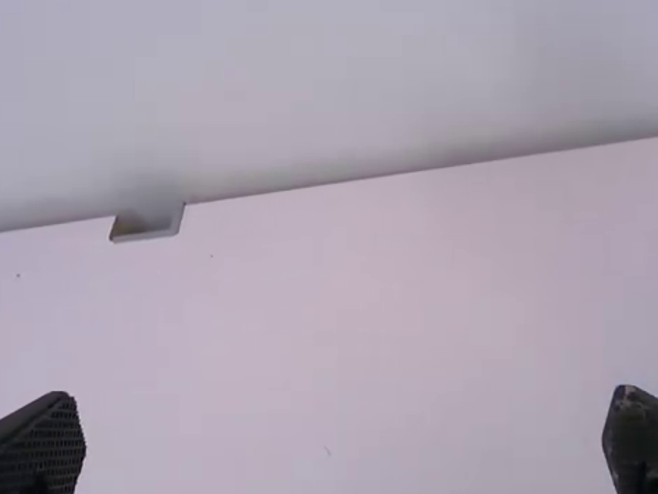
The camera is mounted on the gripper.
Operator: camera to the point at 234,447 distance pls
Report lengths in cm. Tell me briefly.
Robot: Approximately 33.1 cm.
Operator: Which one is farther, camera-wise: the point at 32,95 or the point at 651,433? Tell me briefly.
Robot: The farther one is the point at 32,95.
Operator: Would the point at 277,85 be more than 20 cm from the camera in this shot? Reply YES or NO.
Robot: YES
